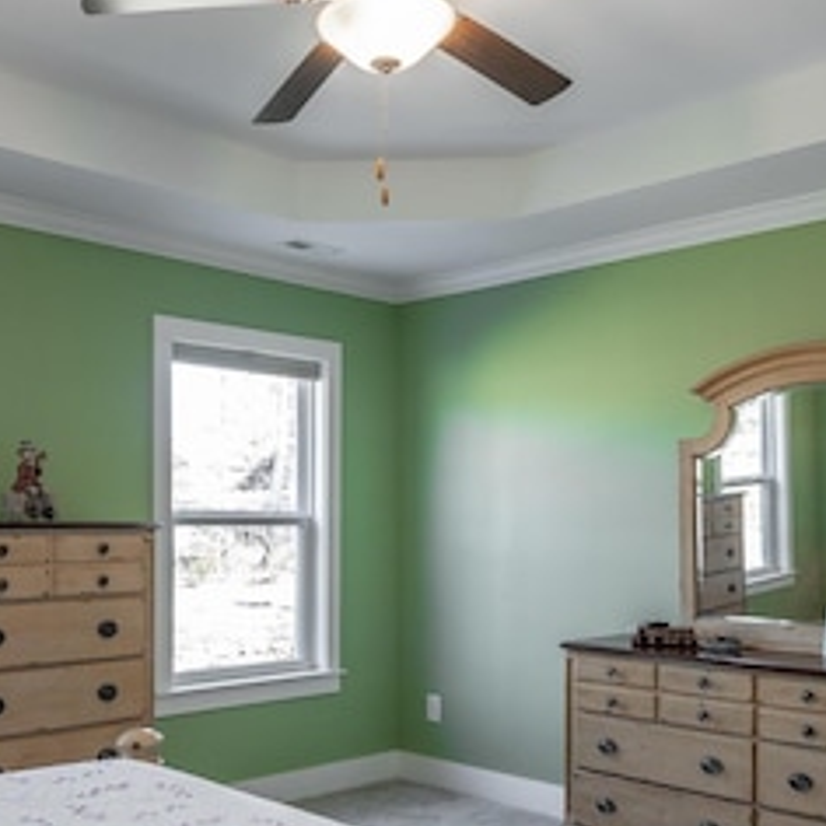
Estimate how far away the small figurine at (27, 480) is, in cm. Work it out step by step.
Edges: (19, 442), (33, 521)
Physical size ≈ 28.5 cm
Size in pixels = √((33 - 19)² + (521 - 442)²) = 80 px
Focal length ≈ 1100 px
Depth = focal length × physical size / size in pixels = 1100 × 28.5 / 80 = 391.9 cm
